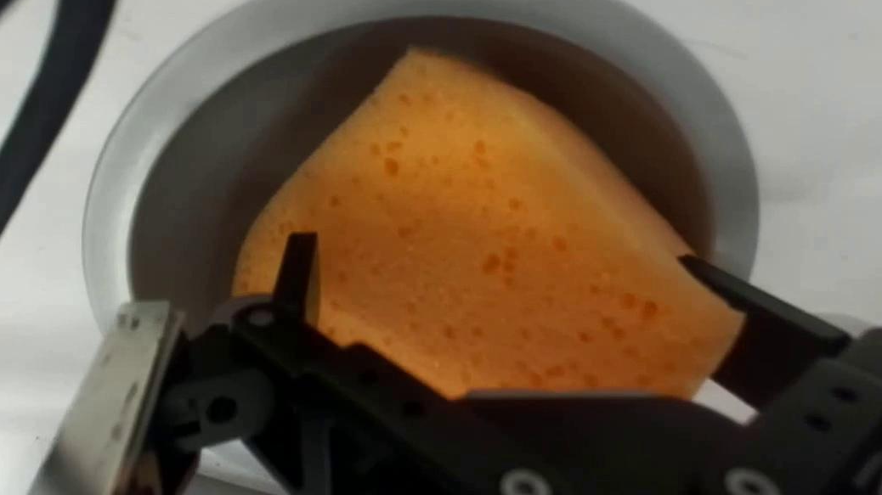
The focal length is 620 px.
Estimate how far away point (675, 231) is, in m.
0.15
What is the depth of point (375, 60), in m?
0.13
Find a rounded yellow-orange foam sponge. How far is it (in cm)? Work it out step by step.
Pixel: (505, 277)
Edge pixels: (308, 158), (723, 356)
Span in pixels = sqrt((723 - 308)^2 + (356 - 158)^2) = 460 px
Actual span: about 10.0 cm
Depth = focal length * actual span / span in pixels = 620 * 10.0 / 460 = 13.5 cm
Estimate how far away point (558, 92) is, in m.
0.14
